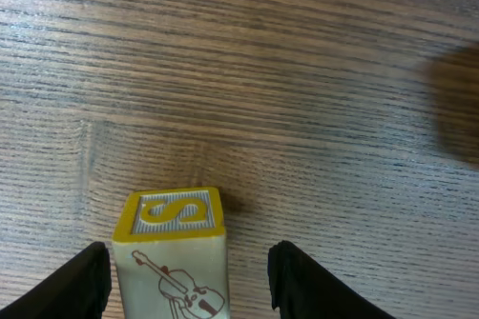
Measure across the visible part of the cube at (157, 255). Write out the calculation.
True size ≈ 2.8 cm
Edge pixels: (115, 257), (226, 252)
Size in the image = sqrt((226 - 115)^2 + (257 - 252)^2) = 111 px
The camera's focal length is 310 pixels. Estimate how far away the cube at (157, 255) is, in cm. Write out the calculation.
Depth = focal length * true size / size in the image = 310 * 2.8 / 111 = 7.8 cm
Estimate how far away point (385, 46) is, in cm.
9.3
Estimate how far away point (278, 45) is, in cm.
9.3
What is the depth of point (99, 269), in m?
0.085
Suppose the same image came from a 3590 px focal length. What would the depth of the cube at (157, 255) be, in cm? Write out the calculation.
Depth = focal length * true size / size in the image = 3590 * 2.8 / 111 = 90.6 cm
